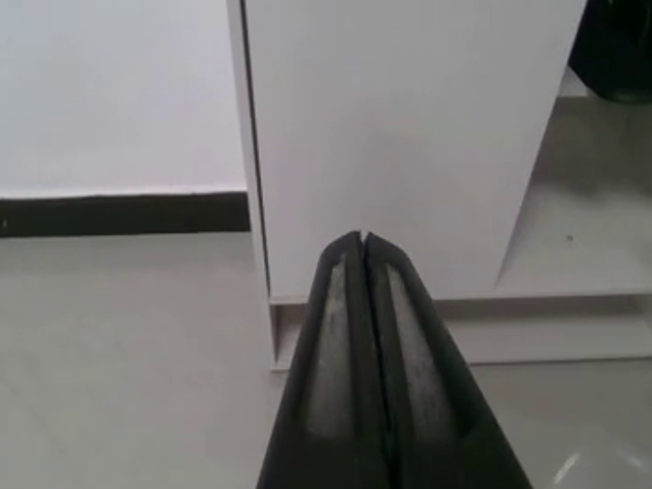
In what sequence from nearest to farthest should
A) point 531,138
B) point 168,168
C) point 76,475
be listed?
point 531,138
point 76,475
point 168,168

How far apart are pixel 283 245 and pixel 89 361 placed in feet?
0.897

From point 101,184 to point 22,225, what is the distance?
111 mm

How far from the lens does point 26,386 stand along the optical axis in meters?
0.577

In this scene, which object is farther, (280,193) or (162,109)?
(162,109)

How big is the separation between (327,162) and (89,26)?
301 millimetres

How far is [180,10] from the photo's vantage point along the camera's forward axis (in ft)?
1.827

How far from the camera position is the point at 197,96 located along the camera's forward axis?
2.009ft

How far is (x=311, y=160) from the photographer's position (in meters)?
0.417

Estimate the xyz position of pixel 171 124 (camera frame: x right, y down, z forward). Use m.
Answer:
(-0.163, -0.125, 0.631)

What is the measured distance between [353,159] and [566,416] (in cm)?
35.0

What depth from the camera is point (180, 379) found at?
0.589 meters

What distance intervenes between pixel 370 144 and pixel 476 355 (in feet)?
0.974

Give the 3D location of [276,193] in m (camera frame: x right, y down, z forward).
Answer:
(-0.037, -0.036, 0.433)

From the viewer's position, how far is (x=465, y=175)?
0.437 meters

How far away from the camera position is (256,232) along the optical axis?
45.8 centimetres

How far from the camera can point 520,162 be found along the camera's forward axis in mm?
432

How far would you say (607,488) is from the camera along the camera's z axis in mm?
529

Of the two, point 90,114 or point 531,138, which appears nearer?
point 531,138

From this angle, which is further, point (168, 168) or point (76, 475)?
point (168, 168)

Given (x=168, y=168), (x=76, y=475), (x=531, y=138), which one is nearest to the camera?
(x=531, y=138)

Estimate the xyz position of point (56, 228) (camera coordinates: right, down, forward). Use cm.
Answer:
(-31.8, -1.8, 69.5)

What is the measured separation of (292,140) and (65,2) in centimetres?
29.7
